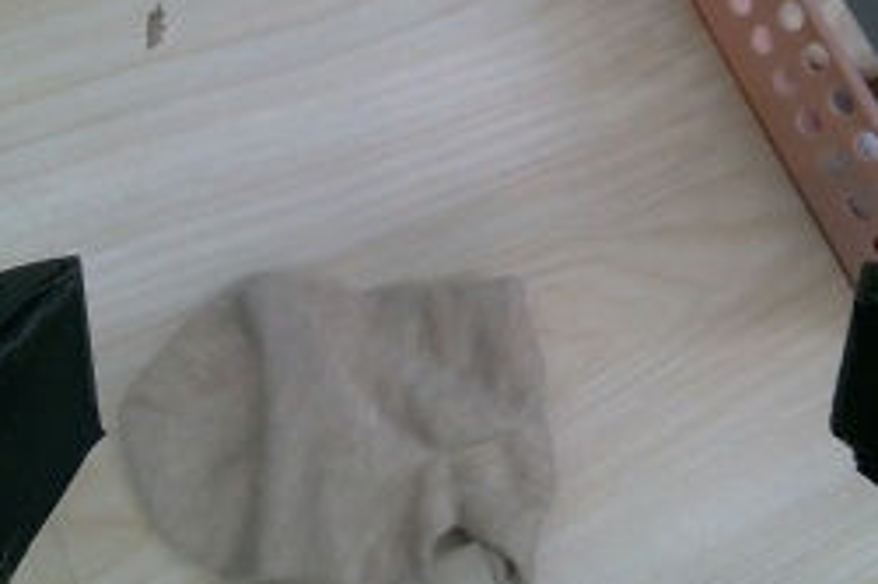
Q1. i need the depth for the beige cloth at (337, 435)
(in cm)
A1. 22.1 centimetres

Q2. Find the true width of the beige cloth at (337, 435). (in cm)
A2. 8.4 centimetres

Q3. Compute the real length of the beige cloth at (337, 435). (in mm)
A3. 121 millimetres

